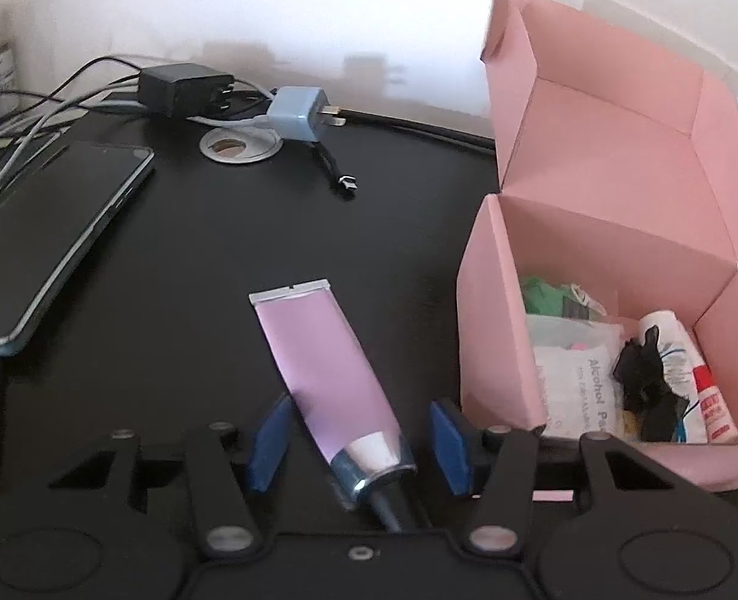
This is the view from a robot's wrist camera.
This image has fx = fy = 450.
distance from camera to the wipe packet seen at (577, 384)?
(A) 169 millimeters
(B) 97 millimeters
(A) 169 millimeters
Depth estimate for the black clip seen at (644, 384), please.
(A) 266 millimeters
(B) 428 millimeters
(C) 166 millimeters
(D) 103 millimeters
(C) 166 millimeters
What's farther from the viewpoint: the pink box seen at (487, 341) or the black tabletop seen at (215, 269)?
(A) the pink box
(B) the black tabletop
(B) the black tabletop
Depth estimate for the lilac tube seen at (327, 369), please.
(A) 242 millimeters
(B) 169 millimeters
(B) 169 millimeters
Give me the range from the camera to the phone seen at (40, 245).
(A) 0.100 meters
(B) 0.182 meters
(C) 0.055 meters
(B) 0.182 meters
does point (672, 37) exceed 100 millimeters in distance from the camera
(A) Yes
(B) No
(A) Yes
